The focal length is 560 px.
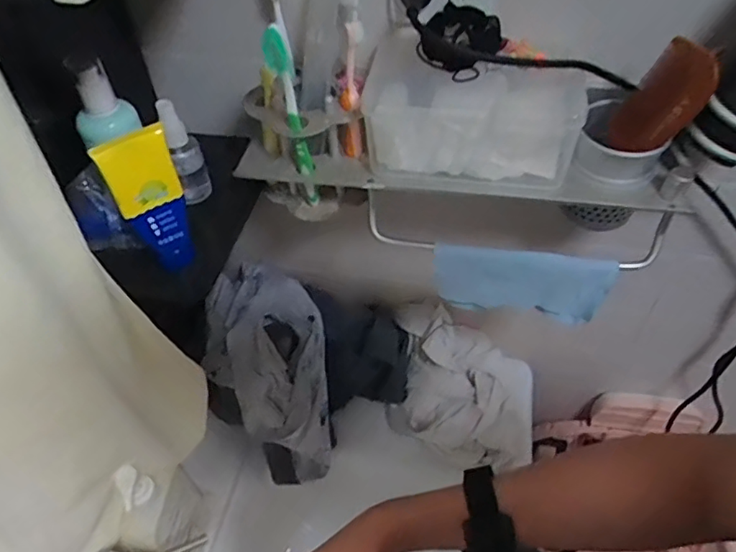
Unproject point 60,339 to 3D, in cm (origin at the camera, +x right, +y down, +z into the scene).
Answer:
(-21.3, 4.4, 38.7)

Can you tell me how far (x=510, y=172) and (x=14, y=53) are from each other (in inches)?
15.91

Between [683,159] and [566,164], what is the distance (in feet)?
0.291

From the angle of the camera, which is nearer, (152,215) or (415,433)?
(152,215)

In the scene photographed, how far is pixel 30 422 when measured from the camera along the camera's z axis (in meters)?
0.390

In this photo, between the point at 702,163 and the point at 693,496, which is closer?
the point at 693,496

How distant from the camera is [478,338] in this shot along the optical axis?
2.579 ft

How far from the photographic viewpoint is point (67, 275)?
395 millimetres

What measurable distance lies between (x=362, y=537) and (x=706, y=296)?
487 millimetres

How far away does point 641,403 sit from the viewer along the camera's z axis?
2.599ft

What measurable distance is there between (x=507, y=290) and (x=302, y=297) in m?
0.315

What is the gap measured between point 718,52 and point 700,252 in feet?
0.795

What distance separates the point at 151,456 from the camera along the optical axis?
1.833 feet

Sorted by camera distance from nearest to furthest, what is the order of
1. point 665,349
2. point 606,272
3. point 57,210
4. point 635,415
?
1. point 57,210
2. point 606,272
3. point 665,349
4. point 635,415

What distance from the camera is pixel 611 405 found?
31.80 inches

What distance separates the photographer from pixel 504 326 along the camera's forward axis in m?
0.776

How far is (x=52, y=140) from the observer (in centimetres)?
46.4

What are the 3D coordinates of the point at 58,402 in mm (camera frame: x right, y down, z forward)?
(-227, 93, 409)

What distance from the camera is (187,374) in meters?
0.584

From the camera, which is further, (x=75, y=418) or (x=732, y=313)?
(x=732, y=313)

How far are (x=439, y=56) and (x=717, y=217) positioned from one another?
0.316 meters

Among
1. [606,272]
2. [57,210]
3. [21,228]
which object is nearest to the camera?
[21,228]

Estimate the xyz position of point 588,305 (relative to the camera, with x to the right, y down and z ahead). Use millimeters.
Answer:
(204, 27, 517)
